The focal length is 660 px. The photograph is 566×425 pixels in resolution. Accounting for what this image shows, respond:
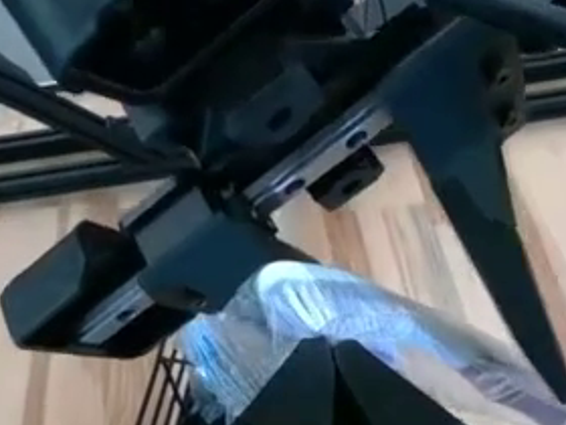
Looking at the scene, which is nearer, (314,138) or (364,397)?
(364,397)

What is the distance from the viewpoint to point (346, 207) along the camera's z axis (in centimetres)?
56.0

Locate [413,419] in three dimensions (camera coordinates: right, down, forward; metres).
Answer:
(0.015, 0.024, 0.074)

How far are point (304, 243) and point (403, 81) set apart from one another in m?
0.39

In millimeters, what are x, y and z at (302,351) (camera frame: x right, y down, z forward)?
(3, 21, 98)

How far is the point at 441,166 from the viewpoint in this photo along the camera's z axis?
0.474 feet

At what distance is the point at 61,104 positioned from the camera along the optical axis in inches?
21.37

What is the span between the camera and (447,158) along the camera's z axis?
144 millimetres

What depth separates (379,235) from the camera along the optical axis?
0.54m

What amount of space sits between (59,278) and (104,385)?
323 millimetres

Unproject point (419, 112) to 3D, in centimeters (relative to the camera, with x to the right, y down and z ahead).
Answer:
(3.0, -2.2, 14.6)

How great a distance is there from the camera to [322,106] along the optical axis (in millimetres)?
162

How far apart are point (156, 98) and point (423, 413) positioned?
100 millimetres

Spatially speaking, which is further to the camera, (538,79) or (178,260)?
(538,79)

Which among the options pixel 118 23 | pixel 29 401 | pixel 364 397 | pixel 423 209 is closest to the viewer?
pixel 364 397

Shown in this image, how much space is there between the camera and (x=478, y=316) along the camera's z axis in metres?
0.48

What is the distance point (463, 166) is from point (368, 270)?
14.73 inches

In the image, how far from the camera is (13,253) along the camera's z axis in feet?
1.83

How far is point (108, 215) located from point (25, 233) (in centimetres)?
7.4

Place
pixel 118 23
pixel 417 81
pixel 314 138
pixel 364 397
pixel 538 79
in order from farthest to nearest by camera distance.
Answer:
pixel 538 79 > pixel 314 138 > pixel 417 81 > pixel 118 23 > pixel 364 397

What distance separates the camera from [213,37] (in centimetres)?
14.4

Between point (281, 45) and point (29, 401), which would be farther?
point (29, 401)

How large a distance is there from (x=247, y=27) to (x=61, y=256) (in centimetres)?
7.5
